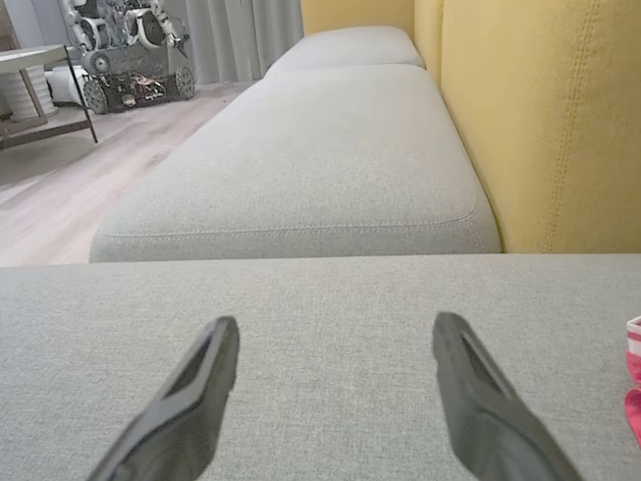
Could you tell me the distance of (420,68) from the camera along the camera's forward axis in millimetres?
1463

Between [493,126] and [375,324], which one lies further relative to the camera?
[493,126]

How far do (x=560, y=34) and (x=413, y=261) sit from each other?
263mm

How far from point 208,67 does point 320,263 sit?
11.909ft

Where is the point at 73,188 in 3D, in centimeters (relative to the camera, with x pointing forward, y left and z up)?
(191.5, 95.7, 19.6)

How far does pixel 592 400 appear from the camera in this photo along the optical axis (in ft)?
0.849

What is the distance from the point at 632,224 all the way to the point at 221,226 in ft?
1.540

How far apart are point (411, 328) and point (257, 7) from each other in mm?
3656

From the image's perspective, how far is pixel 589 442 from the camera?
0.234 m

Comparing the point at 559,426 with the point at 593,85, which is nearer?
the point at 559,426

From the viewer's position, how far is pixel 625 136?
1.515 ft

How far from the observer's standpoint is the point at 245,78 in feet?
12.305

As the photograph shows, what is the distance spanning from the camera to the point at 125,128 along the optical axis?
2.742 meters

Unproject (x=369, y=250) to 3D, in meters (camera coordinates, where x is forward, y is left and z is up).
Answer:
(0.601, -0.061, -0.013)

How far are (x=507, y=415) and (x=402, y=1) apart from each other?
281.8cm

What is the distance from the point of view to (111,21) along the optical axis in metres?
3.357

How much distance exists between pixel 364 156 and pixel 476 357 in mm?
658

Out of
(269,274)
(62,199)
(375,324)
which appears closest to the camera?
(375,324)

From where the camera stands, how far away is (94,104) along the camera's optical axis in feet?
10.527

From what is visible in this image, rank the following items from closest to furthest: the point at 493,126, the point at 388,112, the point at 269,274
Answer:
the point at 269,274
the point at 493,126
the point at 388,112

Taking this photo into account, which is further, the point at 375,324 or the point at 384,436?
the point at 375,324

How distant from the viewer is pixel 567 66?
47.0 cm

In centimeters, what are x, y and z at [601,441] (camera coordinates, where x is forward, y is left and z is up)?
(23.4, -14.3, -10.2)
